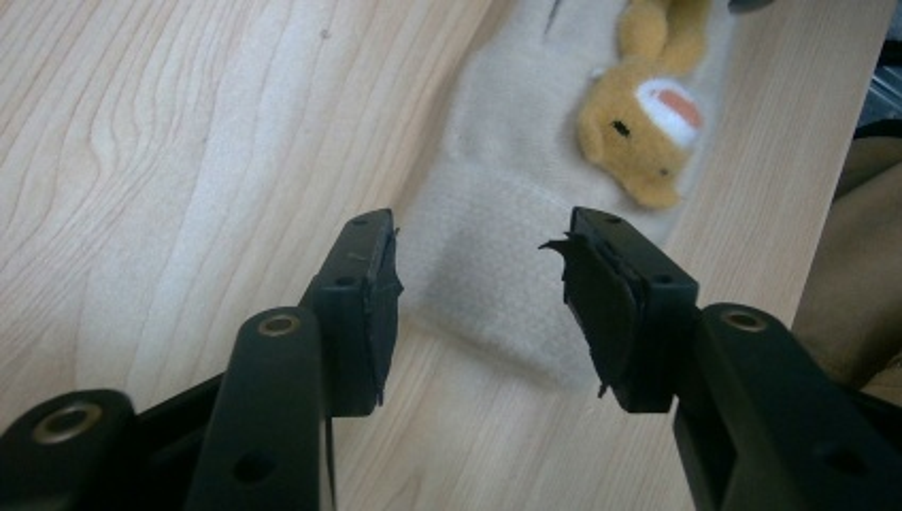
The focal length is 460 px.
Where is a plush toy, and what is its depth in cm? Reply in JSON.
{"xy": [641, 118], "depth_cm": 13.7}
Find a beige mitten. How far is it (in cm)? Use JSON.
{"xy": [509, 175], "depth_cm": 16.4}
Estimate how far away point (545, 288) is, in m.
0.161
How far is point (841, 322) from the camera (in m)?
0.213
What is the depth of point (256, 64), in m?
0.177
